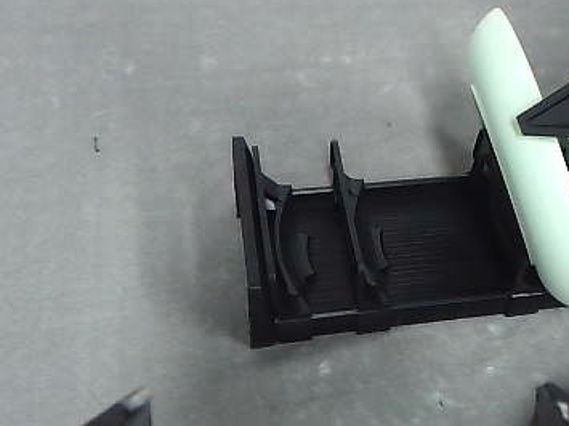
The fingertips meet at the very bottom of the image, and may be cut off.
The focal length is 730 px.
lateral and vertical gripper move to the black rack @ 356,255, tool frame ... right by 0.6 cm, then down by 10.4 cm
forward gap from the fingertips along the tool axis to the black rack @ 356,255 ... 32.8 cm
